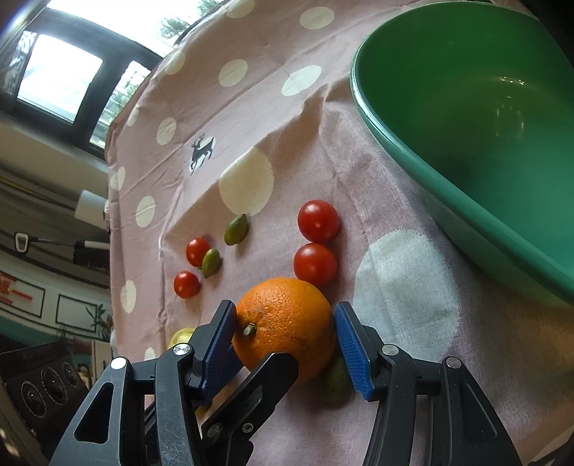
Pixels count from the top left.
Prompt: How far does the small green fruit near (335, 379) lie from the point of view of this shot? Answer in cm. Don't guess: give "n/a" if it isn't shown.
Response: That's 10.6 cm.

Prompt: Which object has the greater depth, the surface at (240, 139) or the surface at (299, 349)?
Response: The farther one is the surface at (240, 139).

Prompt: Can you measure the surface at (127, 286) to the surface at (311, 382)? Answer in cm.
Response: The distance is about 44.8 cm.

